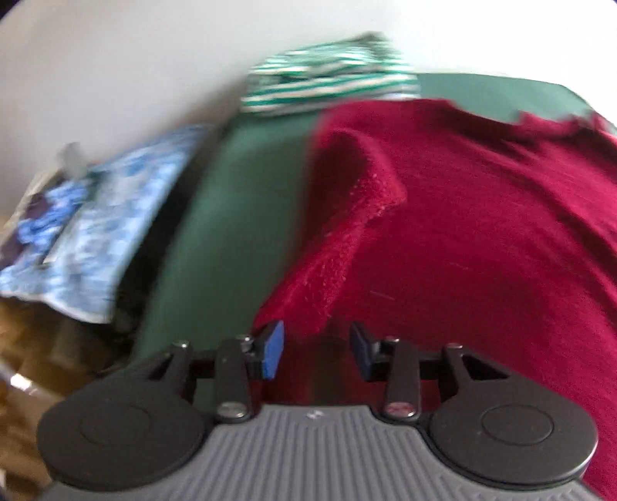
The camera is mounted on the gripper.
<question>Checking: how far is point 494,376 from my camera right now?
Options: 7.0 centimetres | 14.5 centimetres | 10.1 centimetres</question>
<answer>7.0 centimetres</answer>
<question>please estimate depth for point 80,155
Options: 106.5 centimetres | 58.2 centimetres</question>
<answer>58.2 centimetres</answer>
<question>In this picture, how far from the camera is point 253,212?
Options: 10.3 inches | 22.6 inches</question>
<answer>10.3 inches</answer>
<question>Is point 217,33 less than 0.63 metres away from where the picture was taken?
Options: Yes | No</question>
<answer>Yes</answer>
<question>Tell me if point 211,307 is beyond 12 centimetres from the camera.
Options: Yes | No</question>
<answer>Yes</answer>
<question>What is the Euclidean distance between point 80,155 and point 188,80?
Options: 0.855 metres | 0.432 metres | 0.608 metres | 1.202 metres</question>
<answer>0.432 metres</answer>
